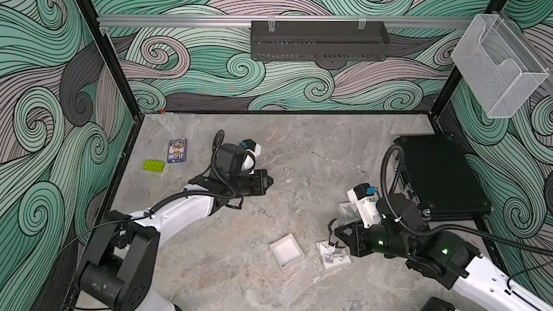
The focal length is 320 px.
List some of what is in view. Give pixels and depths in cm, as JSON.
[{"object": "green toy building brick", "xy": [148, 166], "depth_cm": 105.4}, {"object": "blue playing card box", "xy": [177, 147], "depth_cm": 110.5}, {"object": "right black corner post", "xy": [444, 94], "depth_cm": 118.8}]
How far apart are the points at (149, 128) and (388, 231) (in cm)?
92.7
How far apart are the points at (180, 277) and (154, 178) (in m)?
0.35
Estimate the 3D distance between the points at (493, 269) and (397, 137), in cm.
62.7
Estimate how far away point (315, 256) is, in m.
0.88
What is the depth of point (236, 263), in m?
0.87
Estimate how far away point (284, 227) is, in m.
0.93
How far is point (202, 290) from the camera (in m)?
0.83
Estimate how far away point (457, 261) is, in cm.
51.3
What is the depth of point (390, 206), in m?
0.56
